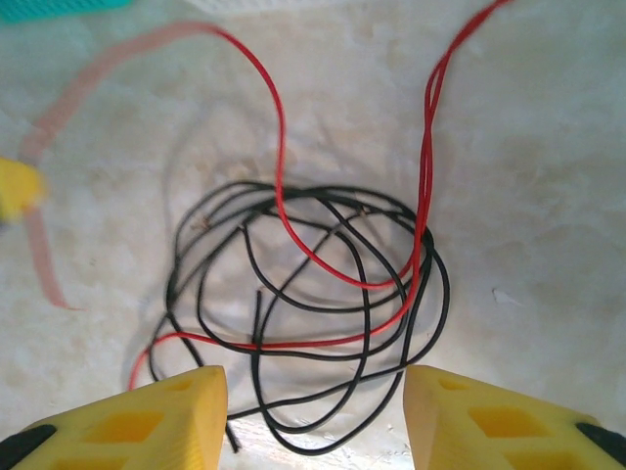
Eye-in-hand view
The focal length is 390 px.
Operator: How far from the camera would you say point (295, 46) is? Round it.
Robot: 26 centimetres
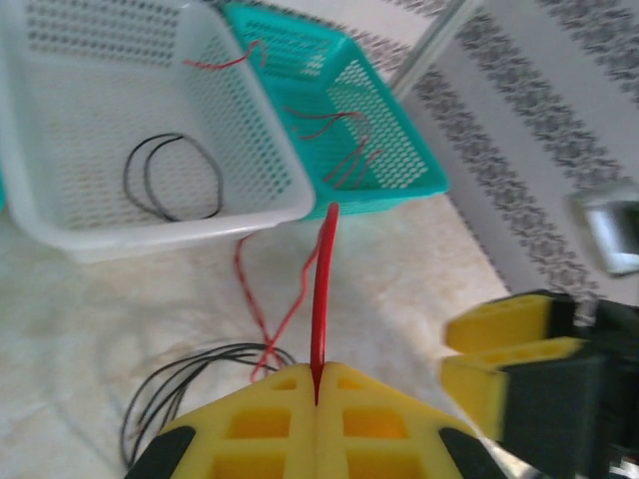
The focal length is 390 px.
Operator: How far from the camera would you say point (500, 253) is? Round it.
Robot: 78 centimetres
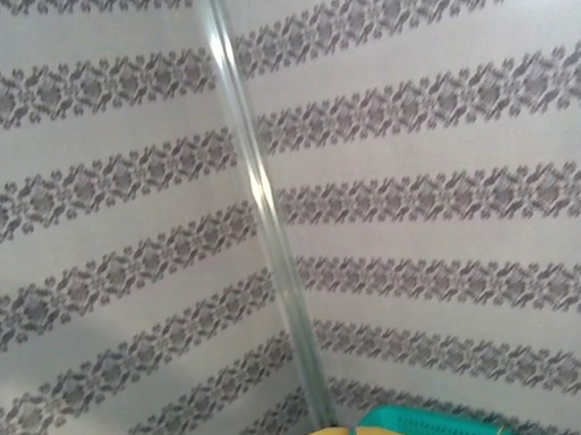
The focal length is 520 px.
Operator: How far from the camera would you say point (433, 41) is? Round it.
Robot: 69 centimetres
